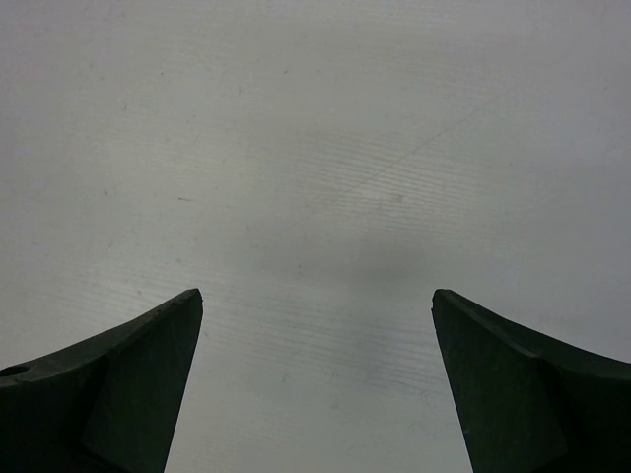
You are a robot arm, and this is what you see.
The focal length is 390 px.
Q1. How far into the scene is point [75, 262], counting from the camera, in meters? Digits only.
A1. 0.288

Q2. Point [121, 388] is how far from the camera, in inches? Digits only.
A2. 3.5

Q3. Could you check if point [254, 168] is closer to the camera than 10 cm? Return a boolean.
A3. false

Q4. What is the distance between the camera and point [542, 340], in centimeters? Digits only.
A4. 9.3

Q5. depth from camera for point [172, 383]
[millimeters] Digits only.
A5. 119

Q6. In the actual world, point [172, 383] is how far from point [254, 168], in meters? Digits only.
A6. 0.176

